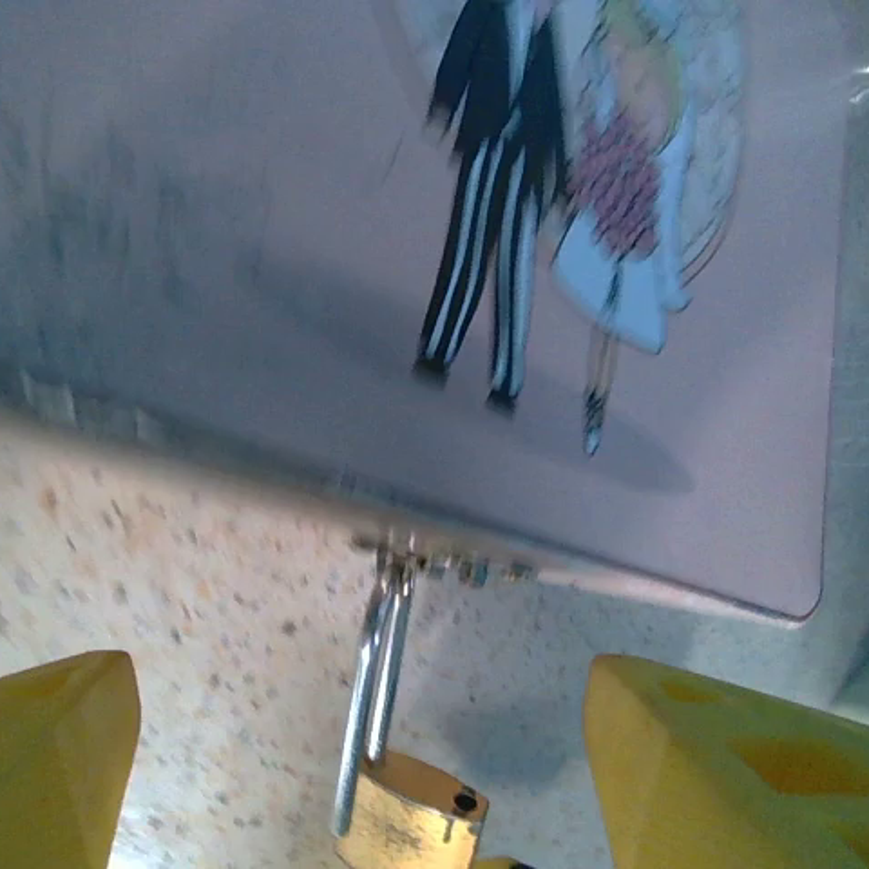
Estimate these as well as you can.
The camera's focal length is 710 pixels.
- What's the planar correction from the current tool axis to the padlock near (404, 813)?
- 1.0 centimeters to the right, 6.3 centimeters down.
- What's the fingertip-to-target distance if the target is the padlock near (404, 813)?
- Around 6.9 centimeters.
